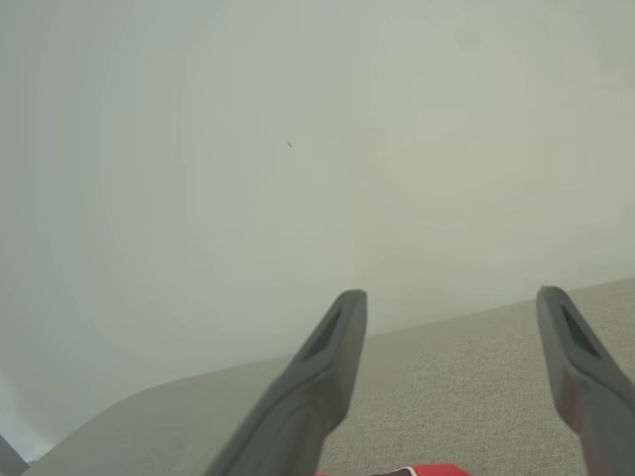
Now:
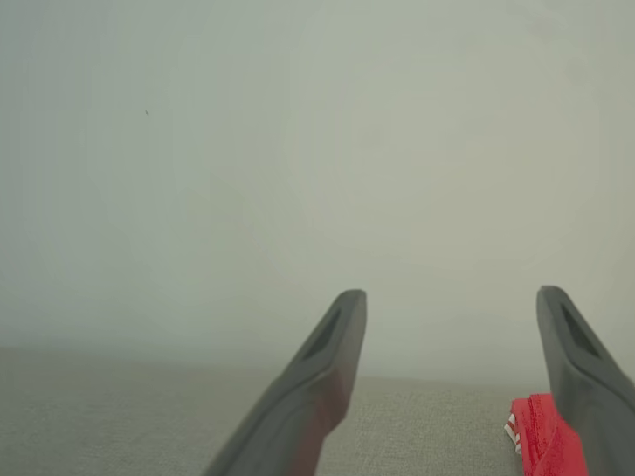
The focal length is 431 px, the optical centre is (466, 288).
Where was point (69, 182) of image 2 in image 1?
[250, 227]
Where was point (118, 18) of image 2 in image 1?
[251, 81]
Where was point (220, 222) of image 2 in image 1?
[370, 219]
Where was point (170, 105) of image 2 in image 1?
[308, 135]
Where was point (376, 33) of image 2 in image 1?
[451, 4]
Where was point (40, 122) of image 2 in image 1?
[217, 188]
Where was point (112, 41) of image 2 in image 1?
[251, 102]
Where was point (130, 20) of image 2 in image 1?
[260, 79]
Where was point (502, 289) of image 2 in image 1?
[630, 193]
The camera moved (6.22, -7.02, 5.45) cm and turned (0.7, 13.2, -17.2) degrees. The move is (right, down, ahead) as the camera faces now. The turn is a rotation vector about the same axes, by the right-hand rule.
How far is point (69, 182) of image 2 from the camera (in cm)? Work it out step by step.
In image 1: (250, 227)
Lens distortion: too large to triangulate
Depth by eye ≈ 51.9 cm
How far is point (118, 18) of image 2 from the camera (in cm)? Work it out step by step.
In image 1: (251, 81)
Lens distortion: too large to triangulate
Depth by eye ≈ 45.8 cm
